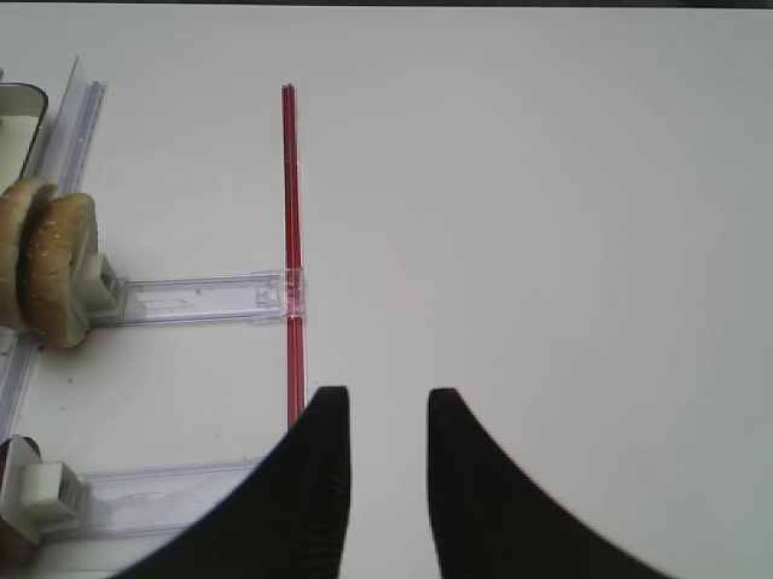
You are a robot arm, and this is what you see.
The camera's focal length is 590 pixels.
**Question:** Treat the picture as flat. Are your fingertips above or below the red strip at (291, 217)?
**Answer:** below

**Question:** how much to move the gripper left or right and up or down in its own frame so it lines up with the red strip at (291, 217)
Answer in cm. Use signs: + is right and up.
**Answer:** -7.2, -5.2

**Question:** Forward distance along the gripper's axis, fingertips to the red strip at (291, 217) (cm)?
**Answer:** 33.1

